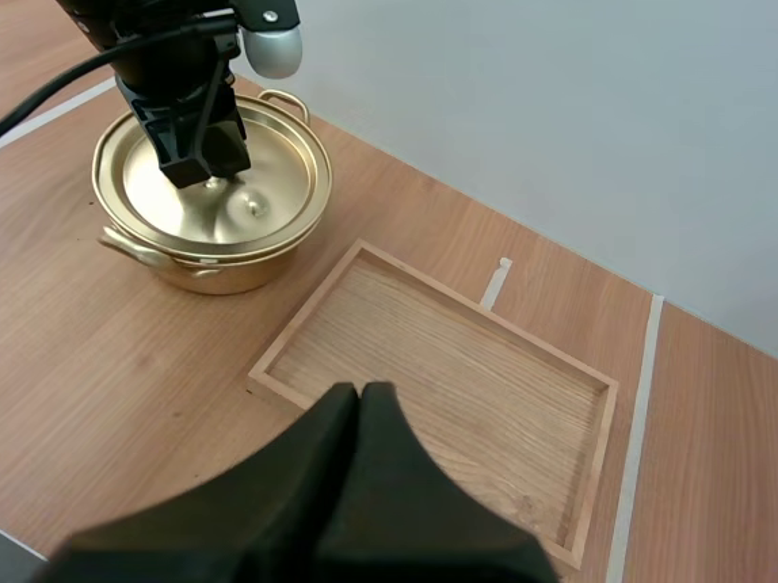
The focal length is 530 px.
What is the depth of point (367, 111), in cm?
56.1
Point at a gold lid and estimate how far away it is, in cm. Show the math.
Location: (251, 216)
Edges: (100, 199), (330, 165)
Size in pixels = √((330 - 100)² + (199 - 165)²) = 232 px
Real size ≈ 17.1 cm
Depth = focal length × real size / size in pixels = 530 × 17.1 / 232 = 39.1 cm
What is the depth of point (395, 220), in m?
0.529
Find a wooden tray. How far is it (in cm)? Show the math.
Location: (510, 414)
Edges: (300, 308), (597, 483)
Size in pixels = √((597 - 300)² + (483 - 308)²) = 345 px
Real size ≈ 26.0 cm
Depth = focal length × real size / size in pixels = 530 × 26.0 / 345 = 39.9 cm
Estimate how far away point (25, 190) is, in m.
0.436
